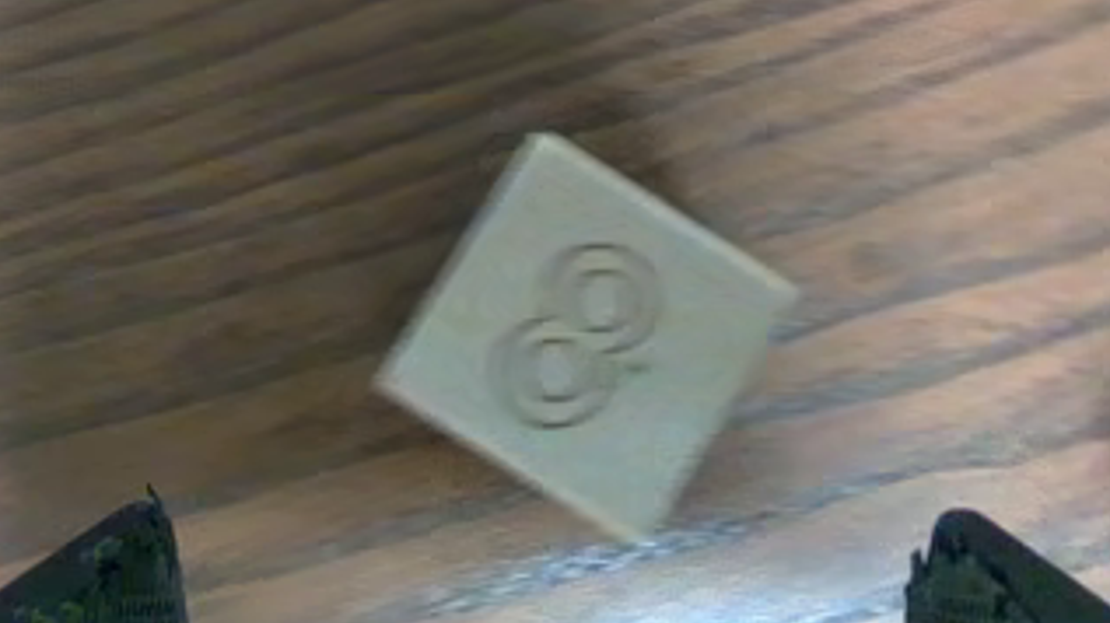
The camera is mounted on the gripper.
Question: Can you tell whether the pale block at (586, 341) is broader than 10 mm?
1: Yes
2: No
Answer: 1: Yes

